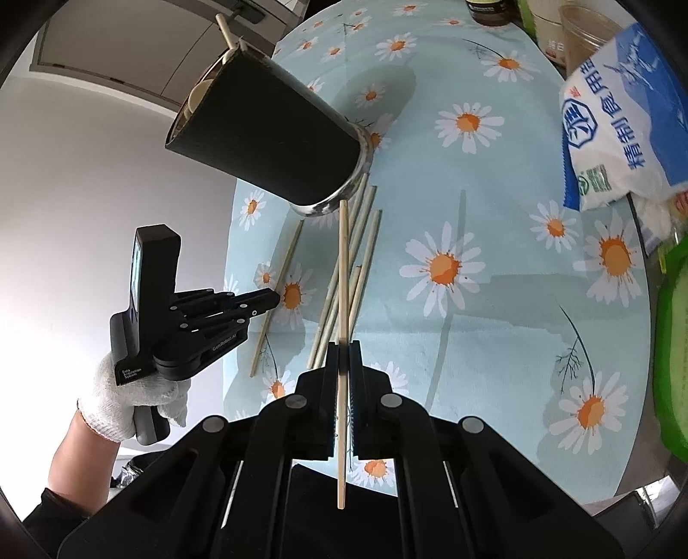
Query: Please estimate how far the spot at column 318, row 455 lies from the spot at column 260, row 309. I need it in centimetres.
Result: Best guess: 21 cm.
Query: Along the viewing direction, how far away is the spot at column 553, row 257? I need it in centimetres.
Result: I'd say 13 cm.
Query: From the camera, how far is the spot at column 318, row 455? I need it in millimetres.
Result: About 67 mm.
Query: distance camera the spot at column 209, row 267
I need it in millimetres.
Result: Estimated at 1412 mm.
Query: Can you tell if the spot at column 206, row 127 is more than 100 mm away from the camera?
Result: yep
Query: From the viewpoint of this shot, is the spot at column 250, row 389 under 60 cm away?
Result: yep
